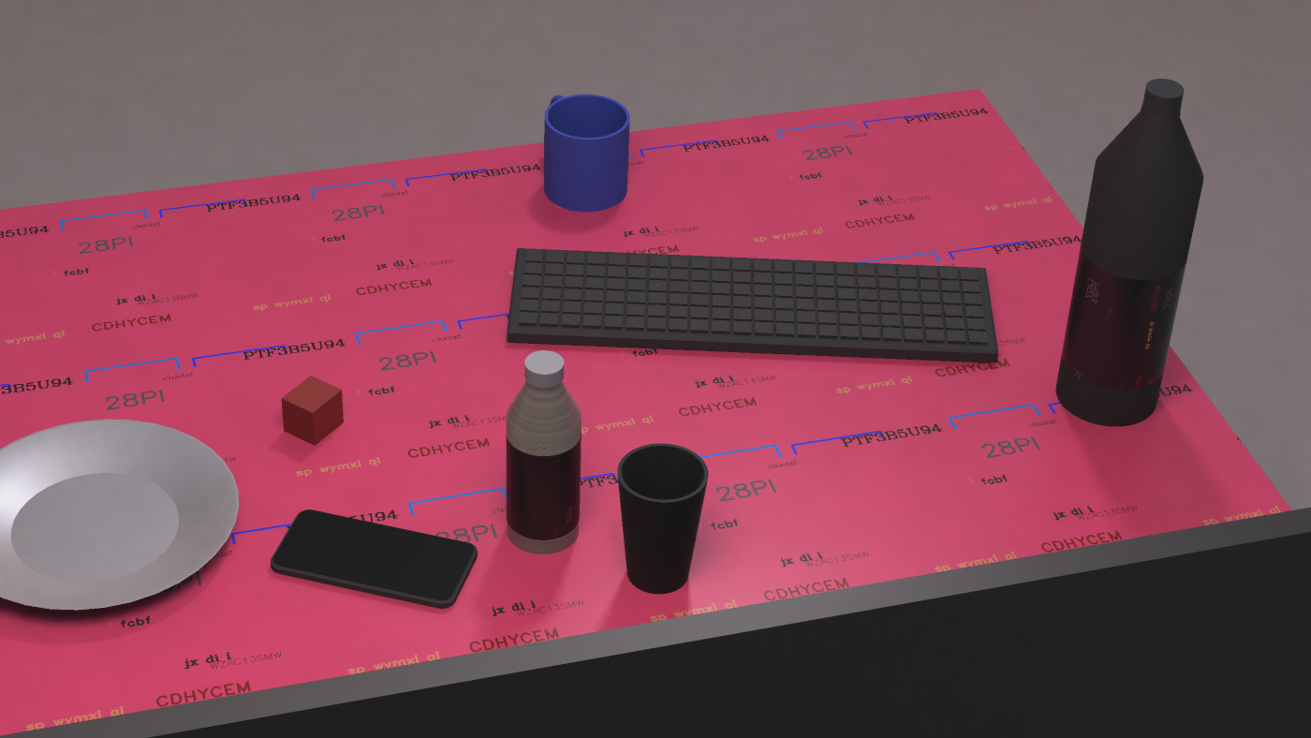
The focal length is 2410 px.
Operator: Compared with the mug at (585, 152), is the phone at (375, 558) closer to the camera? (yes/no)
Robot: Yes
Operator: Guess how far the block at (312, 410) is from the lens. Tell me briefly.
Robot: Estimated at 1.99m.
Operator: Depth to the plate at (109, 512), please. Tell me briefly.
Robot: Approximately 1.93m.
